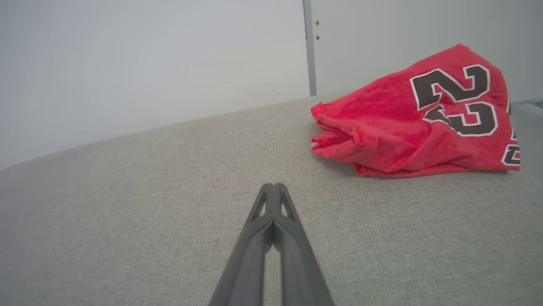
quick check: point 439,165 or point 340,32 closer to cam?
point 439,165
Work out how far the garment at 407,123 is from the camera's viewpoint. Answer in cm.
25.7 cm
Is point 211,165 out past 60 cm from the camera? Yes or no?
no
Please determine how far apart point 502,121 and the garment at 407,123 are. Answer in cm.
9.6 cm
Point 105,250 — depth? Answer in cm.
21.9 cm
